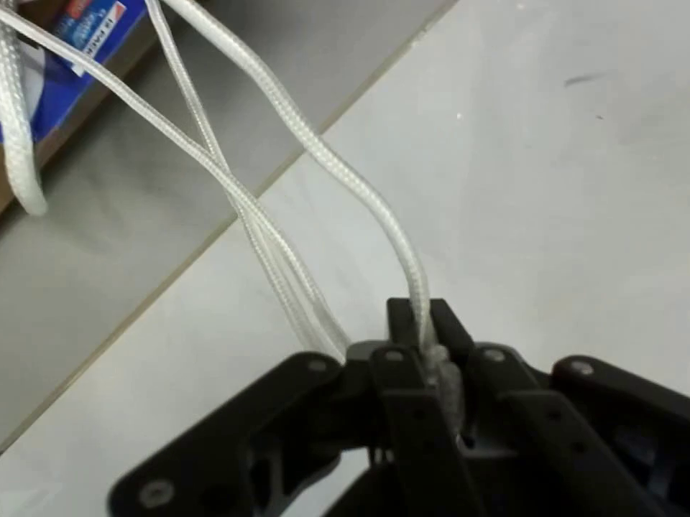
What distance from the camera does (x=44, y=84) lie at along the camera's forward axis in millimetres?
286

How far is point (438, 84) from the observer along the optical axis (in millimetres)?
339

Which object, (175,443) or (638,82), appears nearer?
(175,443)

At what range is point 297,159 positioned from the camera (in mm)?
375

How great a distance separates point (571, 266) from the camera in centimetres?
24.8

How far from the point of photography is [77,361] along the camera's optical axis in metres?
0.399

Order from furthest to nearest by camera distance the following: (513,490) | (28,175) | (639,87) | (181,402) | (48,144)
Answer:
(48,144) > (181,402) > (28,175) > (639,87) > (513,490)

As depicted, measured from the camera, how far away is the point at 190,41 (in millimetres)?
517

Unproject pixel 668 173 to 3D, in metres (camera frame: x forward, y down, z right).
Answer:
(0.246, -0.039, 0.146)

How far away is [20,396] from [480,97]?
0.413 meters

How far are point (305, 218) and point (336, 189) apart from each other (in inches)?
1.11

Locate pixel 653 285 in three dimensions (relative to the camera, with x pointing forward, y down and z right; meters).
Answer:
(0.229, 0.011, 0.130)

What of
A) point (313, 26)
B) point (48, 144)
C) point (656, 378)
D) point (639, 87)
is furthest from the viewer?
point (48, 144)

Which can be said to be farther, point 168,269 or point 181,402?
point 168,269

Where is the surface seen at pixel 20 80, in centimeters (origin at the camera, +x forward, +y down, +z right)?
(27.9, -9.7, -17.6)

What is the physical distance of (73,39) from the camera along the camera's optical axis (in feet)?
0.951

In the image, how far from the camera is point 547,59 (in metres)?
0.306

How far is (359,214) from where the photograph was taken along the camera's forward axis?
1.062ft

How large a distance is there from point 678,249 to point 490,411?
165 millimetres

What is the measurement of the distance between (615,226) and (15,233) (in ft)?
1.820

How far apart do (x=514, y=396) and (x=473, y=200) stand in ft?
0.643

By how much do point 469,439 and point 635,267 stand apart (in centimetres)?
14.8

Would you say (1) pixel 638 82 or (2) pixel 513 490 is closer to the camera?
(2) pixel 513 490
